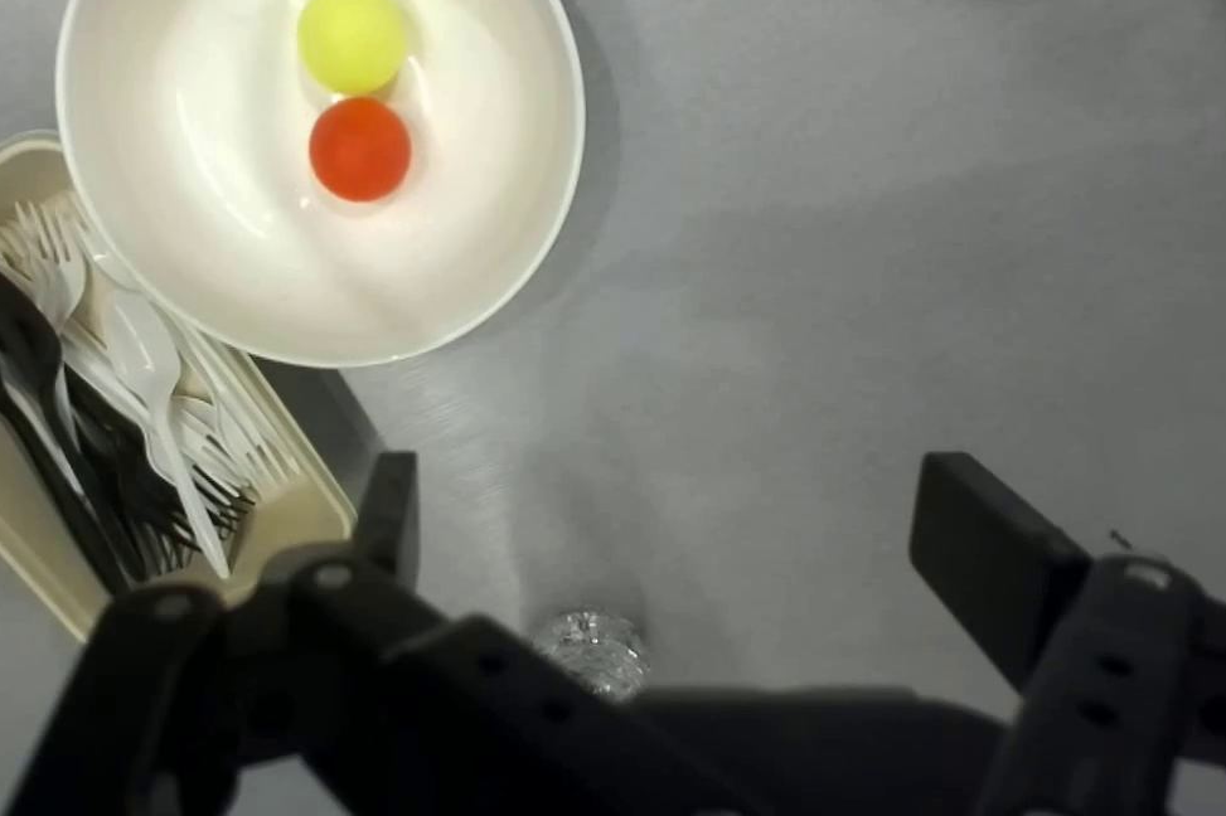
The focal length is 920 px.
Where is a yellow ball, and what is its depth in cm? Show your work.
Pixel: (353, 24)
Edges: (299, 38), (406, 38)
Size in the image = 406 − 299 = 107 px
True size ≈ 3.9 cm
Distance from the camera = focal length × true size ÷ size in the image = 920 × 3.9 ÷ 107 = 33.5 cm
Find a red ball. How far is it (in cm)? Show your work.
Pixel: (358, 134)
Edges: (359, 97), (359, 202)
Size in the image = 202 − 97 = 105 px
True size ≈ 3.9 cm
Distance from the camera = focal length × true size ÷ size in the image = 920 × 3.9 ÷ 105 = 34.2 cm
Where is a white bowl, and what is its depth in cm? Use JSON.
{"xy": [324, 282], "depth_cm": 38.2}
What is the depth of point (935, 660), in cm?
50.3
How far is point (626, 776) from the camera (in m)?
0.07
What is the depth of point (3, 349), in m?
0.40
